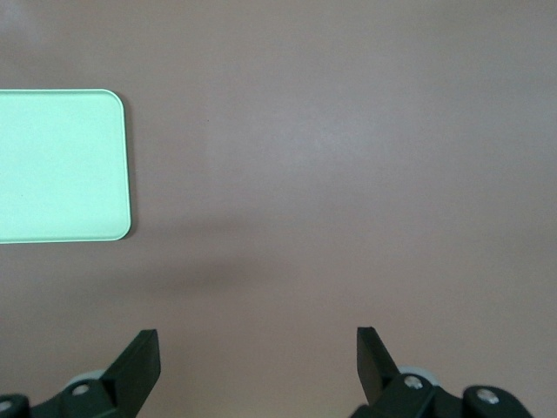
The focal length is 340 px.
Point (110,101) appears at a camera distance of 58.5 cm.
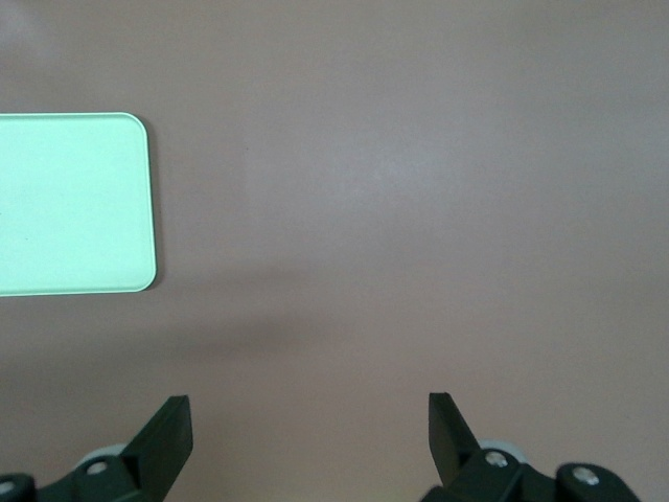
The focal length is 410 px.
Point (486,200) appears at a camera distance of 63.1 cm.
